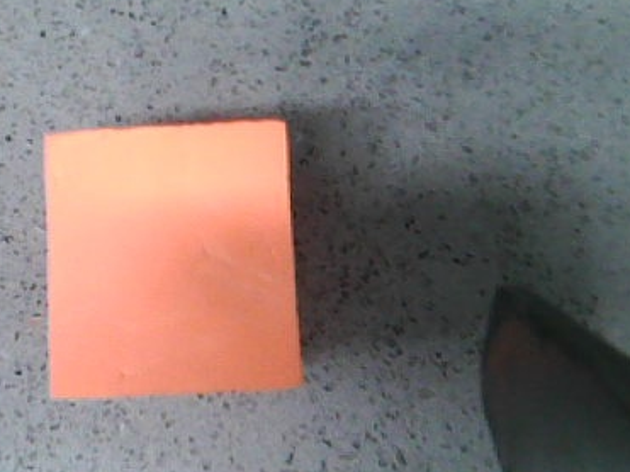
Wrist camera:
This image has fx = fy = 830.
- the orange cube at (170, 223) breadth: 2in
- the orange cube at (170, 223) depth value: 8in
